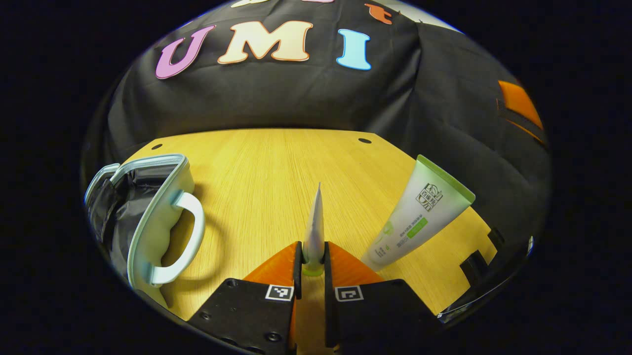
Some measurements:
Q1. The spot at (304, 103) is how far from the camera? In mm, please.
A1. 556 mm

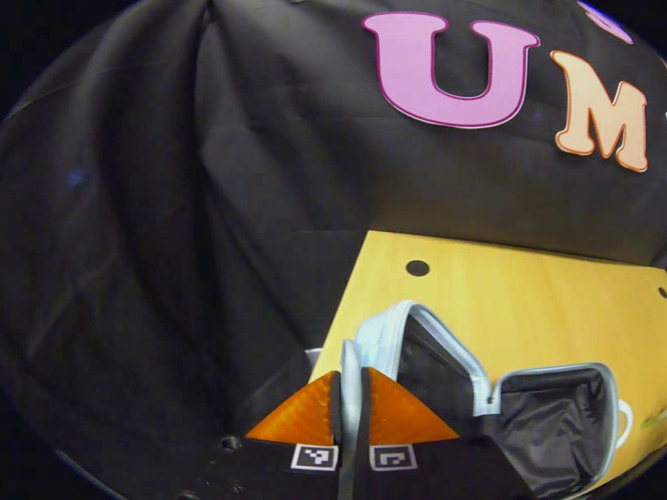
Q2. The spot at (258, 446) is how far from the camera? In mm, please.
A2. 62 mm

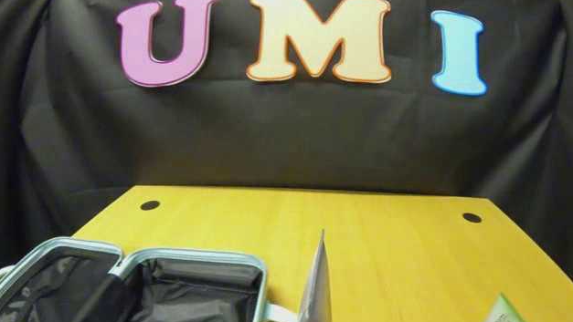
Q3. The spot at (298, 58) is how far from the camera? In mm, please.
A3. 657 mm

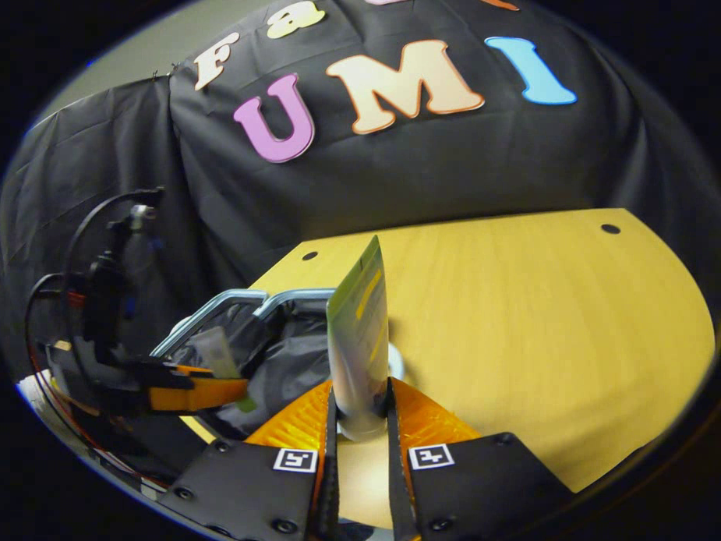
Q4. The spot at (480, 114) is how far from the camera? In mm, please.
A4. 456 mm

